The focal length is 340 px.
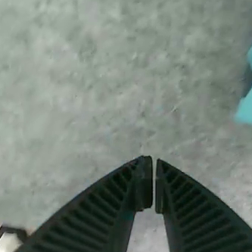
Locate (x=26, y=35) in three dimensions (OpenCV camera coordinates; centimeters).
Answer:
(-5.2, -4.7, 18.8)

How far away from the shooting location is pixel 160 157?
8.40 inches

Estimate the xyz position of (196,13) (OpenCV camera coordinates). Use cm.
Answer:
(3.4, -5.5, 16.2)

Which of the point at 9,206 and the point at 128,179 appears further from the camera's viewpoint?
the point at 9,206

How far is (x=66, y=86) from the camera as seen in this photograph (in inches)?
7.84

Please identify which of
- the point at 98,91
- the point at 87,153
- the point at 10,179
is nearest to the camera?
the point at 98,91

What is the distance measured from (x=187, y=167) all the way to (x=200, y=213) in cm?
11.4

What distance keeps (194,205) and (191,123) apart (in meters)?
0.096

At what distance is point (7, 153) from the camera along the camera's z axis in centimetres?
23.5

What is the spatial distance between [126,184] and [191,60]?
3.39 inches

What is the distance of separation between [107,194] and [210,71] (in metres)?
0.097

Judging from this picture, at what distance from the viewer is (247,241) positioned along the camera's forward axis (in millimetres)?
86

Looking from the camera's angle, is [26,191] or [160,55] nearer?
[160,55]

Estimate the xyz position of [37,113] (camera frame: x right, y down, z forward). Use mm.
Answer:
(-52, -8, 213)

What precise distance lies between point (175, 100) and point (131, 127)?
33mm

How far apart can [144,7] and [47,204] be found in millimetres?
156

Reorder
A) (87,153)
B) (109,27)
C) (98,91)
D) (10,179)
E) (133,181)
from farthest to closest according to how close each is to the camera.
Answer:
1. (10,179)
2. (87,153)
3. (98,91)
4. (109,27)
5. (133,181)

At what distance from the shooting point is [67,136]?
0.218 m

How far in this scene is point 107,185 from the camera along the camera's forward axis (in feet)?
0.384

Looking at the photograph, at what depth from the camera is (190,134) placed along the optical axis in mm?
200

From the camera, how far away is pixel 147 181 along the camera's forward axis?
12.4 centimetres

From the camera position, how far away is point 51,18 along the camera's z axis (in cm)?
18.0
